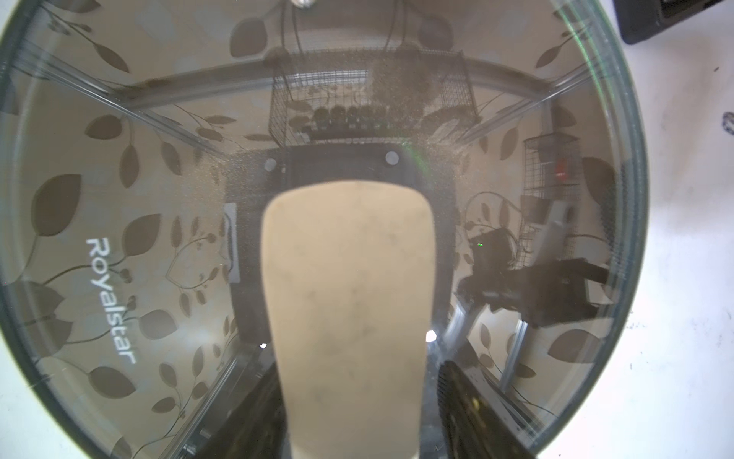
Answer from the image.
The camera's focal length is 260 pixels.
Input: I want to know how far pixel <668, 241> is from the camera. Answer in metres. A rough figure will do.
Output: 0.24
Input: If I'm looking through this camera, how far away is pixel <633, 331>? Answer in metres. A rough figure will do.
Output: 0.26
Input: i need the depth for pixel <615, 414>
Answer in metres. A rough figure will do.
Output: 0.27
